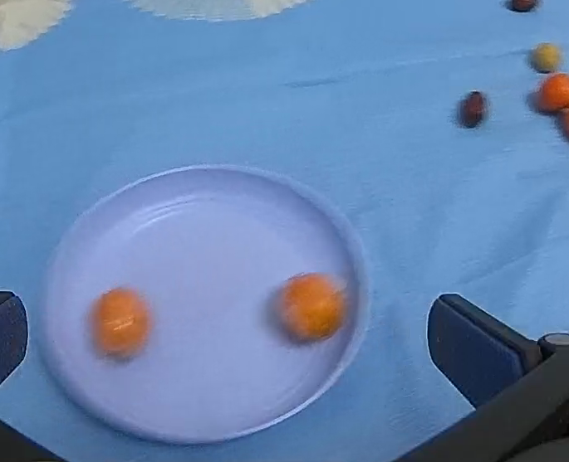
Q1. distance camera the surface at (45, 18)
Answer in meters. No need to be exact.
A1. 0.59 meters

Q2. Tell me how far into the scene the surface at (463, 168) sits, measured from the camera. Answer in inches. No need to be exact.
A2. 18 inches

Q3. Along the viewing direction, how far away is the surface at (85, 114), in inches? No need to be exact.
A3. 20 inches

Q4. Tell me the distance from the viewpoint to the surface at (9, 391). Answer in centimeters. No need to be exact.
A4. 35 centimeters

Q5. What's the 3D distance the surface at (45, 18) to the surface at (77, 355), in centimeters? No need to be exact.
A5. 40 centimeters

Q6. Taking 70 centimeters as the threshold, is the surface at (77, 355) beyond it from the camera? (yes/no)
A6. no

